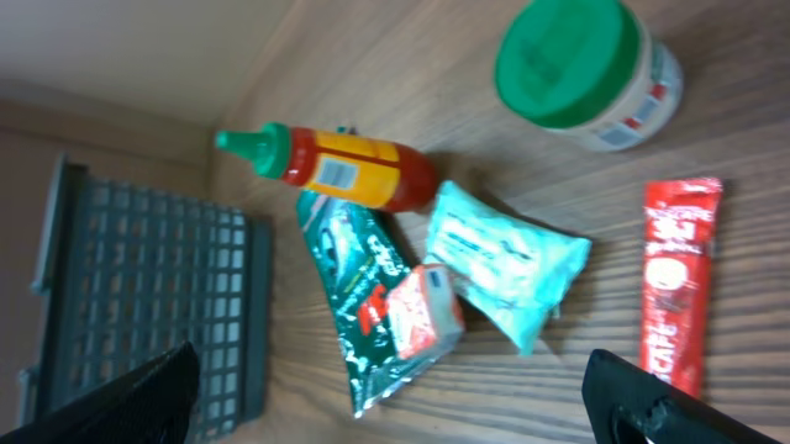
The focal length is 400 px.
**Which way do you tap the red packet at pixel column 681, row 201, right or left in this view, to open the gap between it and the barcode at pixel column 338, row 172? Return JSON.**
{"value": "right"}

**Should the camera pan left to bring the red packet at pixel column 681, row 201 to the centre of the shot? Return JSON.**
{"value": "no"}

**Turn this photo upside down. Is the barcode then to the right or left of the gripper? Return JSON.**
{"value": "right"}

